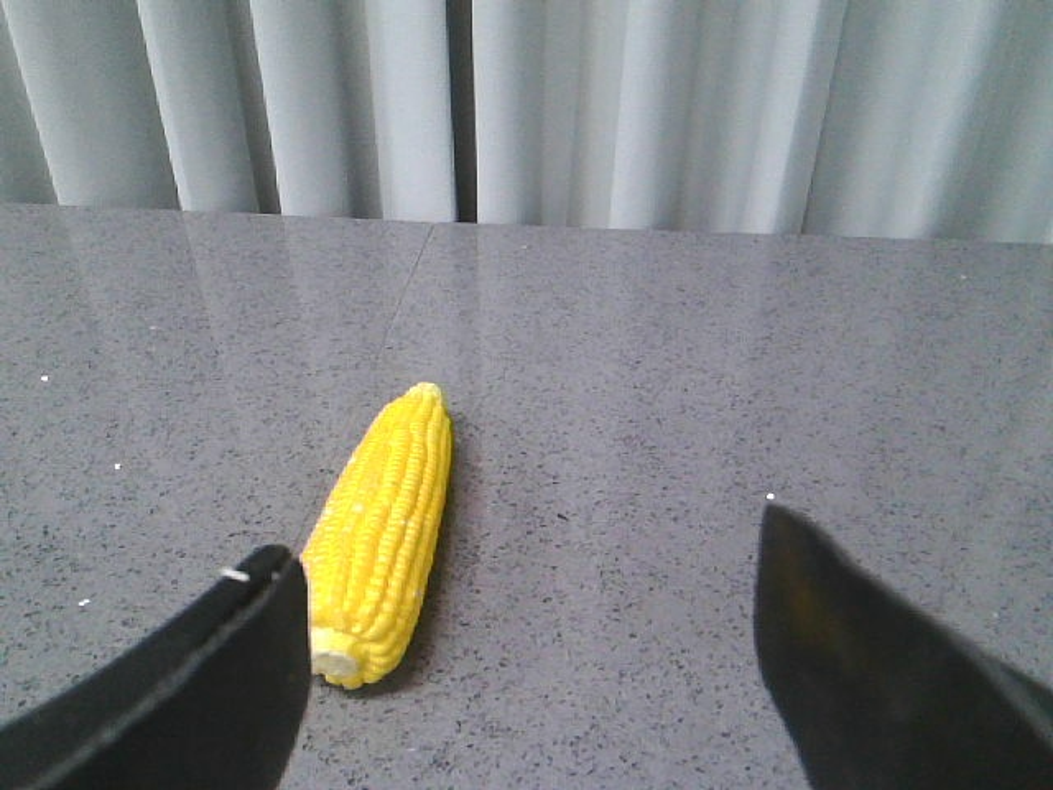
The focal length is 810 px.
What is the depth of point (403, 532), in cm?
32.8
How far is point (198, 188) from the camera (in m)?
0.703
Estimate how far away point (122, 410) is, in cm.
46.5
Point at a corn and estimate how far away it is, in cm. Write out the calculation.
Position in the image: (367, 558)
Edges: (320, 517), (433, 547)
Apparent span = sqrt((433 - 320)**2 + (547 - 517)**2) = 117 px
True span ~ 4.8 cm
Depth = focal length * true span / apparent span = 810 * 4.8 / 117 = 33.2 cm
